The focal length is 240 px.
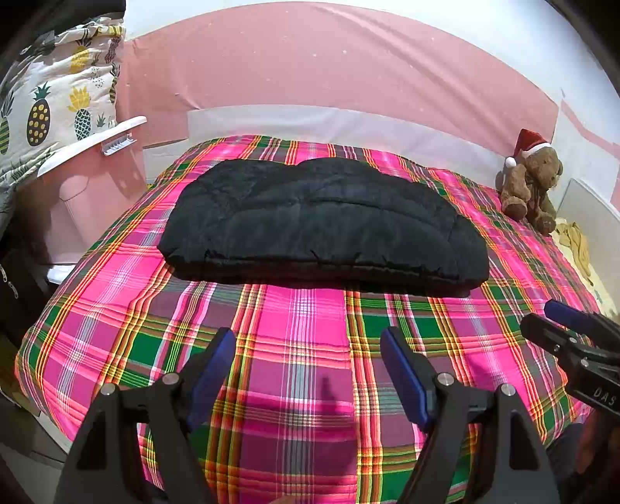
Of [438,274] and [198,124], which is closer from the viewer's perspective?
[438,274]

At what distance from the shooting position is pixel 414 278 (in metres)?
0.283

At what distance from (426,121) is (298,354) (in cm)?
93.0

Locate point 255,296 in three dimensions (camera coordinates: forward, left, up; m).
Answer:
(0.286, 0.062, -0.036)

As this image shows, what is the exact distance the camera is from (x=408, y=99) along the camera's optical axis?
66.4cm

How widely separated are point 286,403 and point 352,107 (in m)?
0.899

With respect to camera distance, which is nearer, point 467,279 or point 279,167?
point 467,279

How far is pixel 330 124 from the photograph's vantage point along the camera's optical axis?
30.35 inches

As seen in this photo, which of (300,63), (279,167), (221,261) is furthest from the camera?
(300,63)

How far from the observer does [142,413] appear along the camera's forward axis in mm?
56

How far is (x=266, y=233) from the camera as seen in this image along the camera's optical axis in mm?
267

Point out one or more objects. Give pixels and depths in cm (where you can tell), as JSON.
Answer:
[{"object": "black padded jacket", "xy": [322, 225], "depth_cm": 27.0}, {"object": "pineapple-print cushion", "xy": [50, 105]}]

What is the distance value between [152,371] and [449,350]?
0.344 m

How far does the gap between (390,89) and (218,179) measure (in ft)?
2.428

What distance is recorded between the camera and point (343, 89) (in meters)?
0.674

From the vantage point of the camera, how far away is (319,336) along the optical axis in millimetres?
254

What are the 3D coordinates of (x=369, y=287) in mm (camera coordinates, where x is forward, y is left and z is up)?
(325, -88, -30)

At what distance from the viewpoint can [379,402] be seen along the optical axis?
19.9cm
